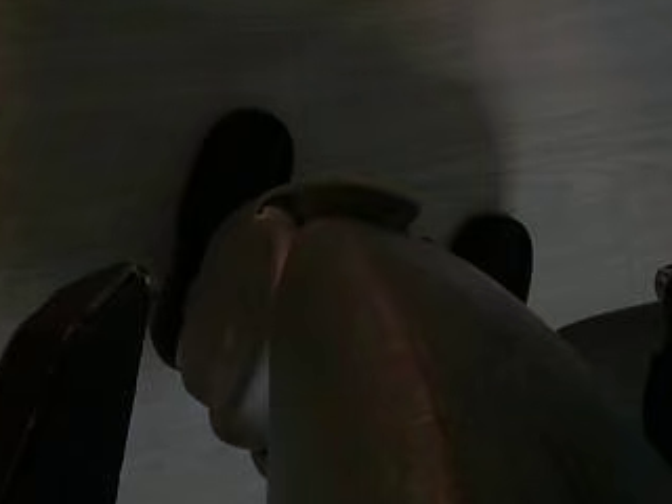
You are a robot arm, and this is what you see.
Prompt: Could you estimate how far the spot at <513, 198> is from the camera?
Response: About 0.663 m

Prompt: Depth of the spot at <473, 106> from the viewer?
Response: About 0.644 m

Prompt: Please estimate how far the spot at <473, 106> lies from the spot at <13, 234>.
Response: About 0.344 m

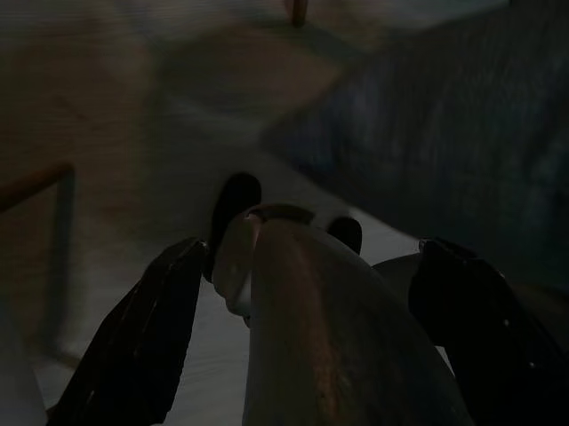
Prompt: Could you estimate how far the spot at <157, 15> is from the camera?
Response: About 0.560 m

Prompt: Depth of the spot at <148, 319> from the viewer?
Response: About 0.073 m

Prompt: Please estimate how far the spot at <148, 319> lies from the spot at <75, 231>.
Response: About 0.574 m

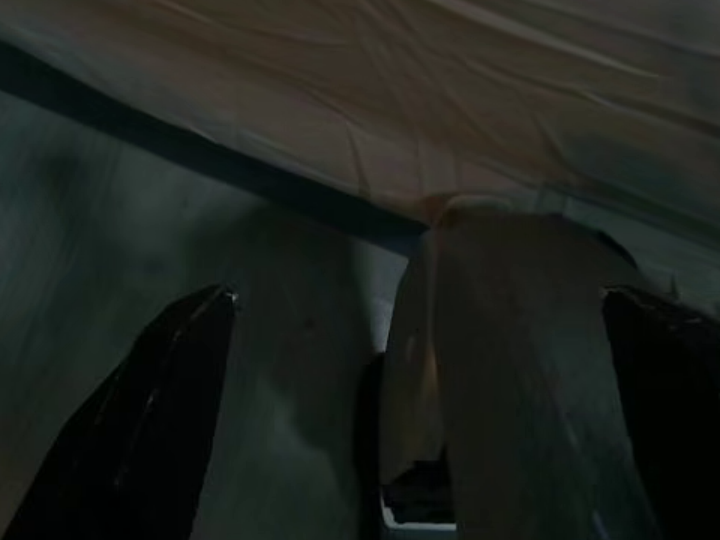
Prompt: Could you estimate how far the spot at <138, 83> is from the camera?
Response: About 0.346 m

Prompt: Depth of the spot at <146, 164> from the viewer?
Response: About 0.545 m

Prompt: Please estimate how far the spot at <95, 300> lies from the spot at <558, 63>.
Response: About 0.446 m

